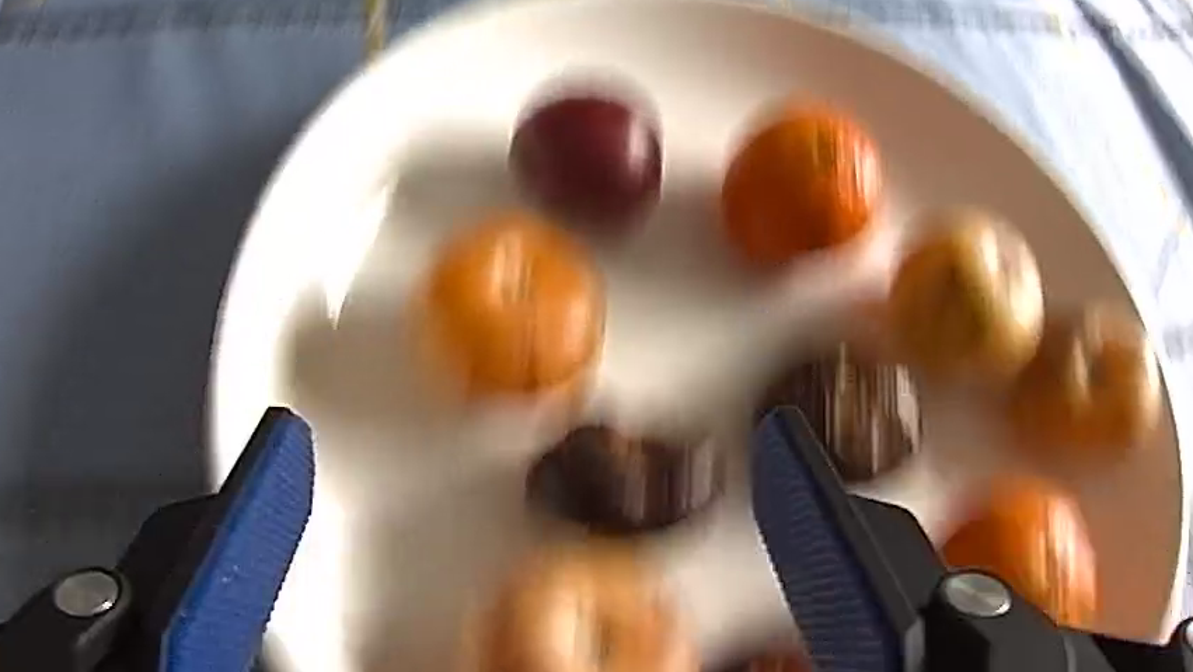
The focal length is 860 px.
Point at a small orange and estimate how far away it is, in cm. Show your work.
Location: (803, 188)
Endpoints: (777, 114), (820, 252)
Span in pixels = √((820 - 777)² + (252 - 114)²) = 145 px
Real span ≈ 3.8 cm
Distance from the camera = focal length × real span / span in pixels = 860 × 3.8 / 145 = 22.5 cm
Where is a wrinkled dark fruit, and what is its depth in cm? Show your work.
Location: (609, 479)
Endpoints: (616, 534), (632, 434)
Span in pixels = √((632 - 616)² + (534 - 434)²) = 101 px
Real span ≈ 2.0 cm
Distance from the camera = focal length × real span / span in pixels = 860 × 2.0 / 101 = 17.0 cm
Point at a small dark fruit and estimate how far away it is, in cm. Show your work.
Location: (585, 150)
Endpoints: (512, 161), (660, 161)
Span in pixels = 660 - 512 = 148 px
Real span ≈ 3.7 cm
Distance from the camera = focal length × real span / span in pixels = 860 × 3.7 / 148 = 21.5 cm
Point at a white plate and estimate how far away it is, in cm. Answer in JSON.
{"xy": [421, 516], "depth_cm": 18.0}
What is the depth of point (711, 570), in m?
0.185
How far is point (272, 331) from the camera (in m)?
0.179
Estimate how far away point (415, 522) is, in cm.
18.0
